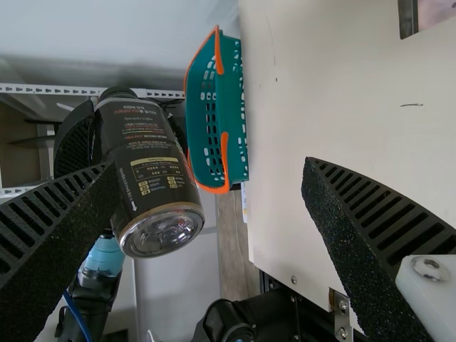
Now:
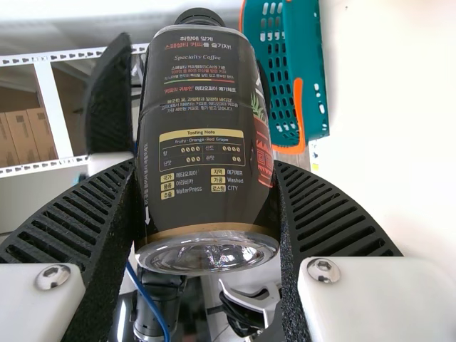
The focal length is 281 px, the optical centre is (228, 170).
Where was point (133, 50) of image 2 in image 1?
[84, 92]
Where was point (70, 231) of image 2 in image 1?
on the gripper
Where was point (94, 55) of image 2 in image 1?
[43, 91]
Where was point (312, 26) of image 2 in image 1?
[238, 93]
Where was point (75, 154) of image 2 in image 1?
[4, 186]
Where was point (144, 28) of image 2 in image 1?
[97, 74]
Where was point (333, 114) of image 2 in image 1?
[252, 163]
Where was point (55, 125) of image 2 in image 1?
out of view
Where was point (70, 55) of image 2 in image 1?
[17, 89]
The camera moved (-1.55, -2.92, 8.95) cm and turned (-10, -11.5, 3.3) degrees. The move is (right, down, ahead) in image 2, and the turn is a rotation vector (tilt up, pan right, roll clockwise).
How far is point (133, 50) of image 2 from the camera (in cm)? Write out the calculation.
Same point in image 1: (84, 92)
Lens distortion: small
Corrected for the turn = (84, 92) rotated by (10, 11.5, -3.3) degrees = (138, 52)
Disparity in x = 138 - 133 = 5 px, too small to triangulate
Depth by eye ≈ 101.9 cm
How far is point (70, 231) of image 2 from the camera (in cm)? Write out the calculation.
Same point in image 1: it moves with the camera, so can't triangulate
Depth by eye ≈ 8.1 cm
